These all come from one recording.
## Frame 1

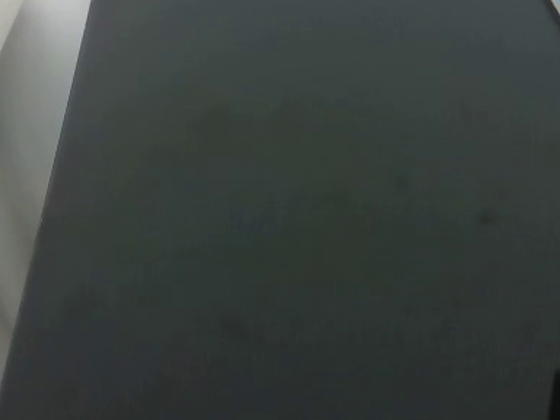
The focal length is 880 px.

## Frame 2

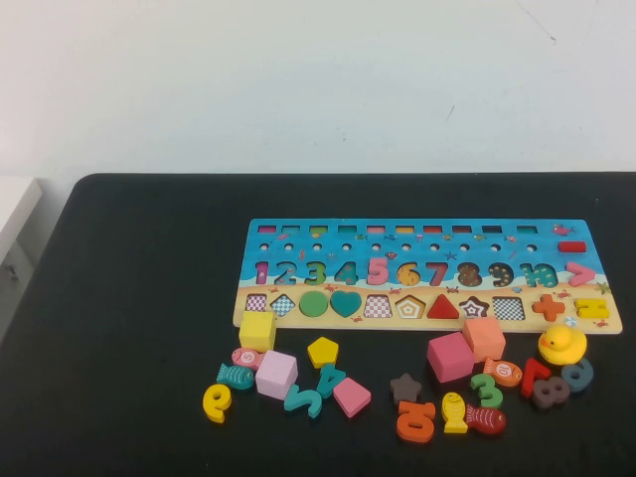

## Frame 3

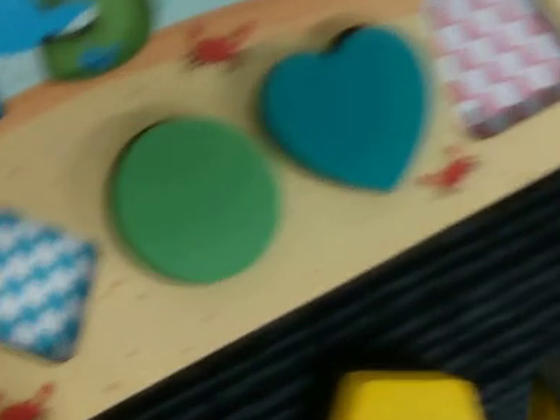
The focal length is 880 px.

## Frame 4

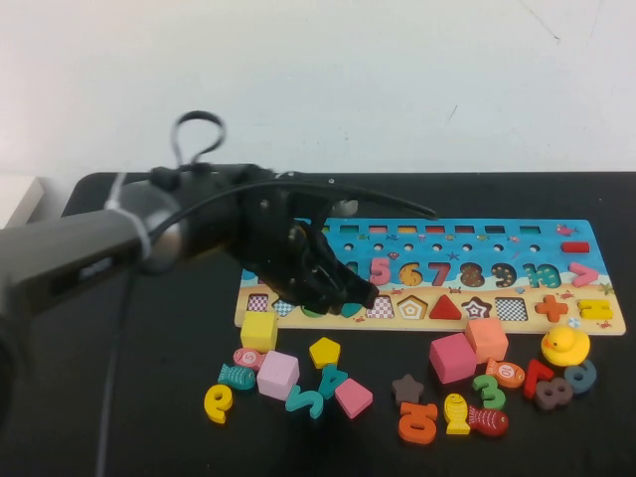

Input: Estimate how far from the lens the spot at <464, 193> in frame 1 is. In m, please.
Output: The camera is 0.377 meters from the spot at <464, 193> in frame 1.
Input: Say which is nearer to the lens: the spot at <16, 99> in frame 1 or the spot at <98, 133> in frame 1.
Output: The spot at <98, 133> in frame 1 is in front.
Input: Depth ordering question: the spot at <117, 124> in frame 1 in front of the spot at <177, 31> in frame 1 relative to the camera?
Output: yes
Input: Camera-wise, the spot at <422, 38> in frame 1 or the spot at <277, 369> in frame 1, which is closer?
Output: The spot at <277, 369> in frame 1 is closest.
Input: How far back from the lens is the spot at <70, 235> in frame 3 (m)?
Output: It's 0.173 meters away.
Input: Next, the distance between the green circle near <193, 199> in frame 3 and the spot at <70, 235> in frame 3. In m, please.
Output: Roughly 0.025 meters.
